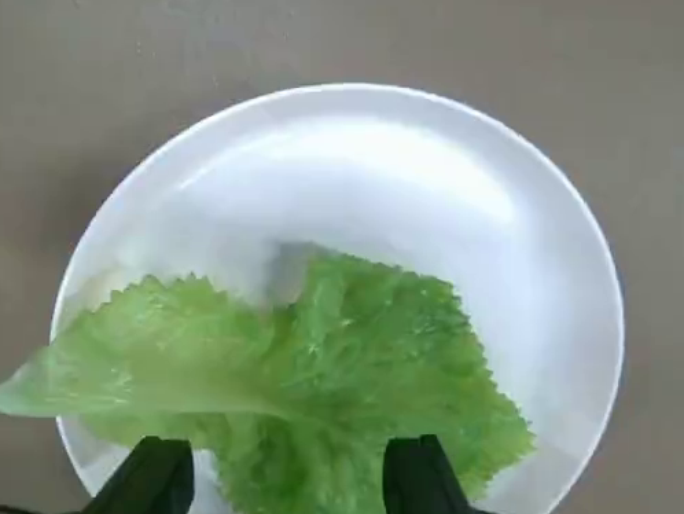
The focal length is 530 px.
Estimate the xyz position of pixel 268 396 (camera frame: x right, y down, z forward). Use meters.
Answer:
(-0.023, 0.044, 0.166)

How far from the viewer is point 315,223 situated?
169mm

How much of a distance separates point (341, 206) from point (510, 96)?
6.4 cm

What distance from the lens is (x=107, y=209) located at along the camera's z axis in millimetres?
145

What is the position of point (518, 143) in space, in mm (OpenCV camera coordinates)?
(50, -32, 154)

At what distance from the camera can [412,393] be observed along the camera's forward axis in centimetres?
17.7

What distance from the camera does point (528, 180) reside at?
163 mm

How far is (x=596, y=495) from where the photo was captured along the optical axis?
0.215 meters

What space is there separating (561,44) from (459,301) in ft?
0.283

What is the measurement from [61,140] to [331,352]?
0.105 metres

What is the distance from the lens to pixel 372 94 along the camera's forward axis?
0.147 metres

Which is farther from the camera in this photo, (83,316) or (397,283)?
(397,283)

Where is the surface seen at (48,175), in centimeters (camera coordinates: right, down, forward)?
(-8.9, -2.5, 16.0)

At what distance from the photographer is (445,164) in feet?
0.539

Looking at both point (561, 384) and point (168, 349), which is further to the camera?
point (561, 384)

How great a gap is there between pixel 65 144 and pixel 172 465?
102mm

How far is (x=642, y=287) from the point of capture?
194mm

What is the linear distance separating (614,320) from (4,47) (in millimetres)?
201

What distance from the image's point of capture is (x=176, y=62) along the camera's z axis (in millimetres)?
157

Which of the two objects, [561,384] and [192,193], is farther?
[561,384]

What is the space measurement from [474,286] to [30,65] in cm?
15.2
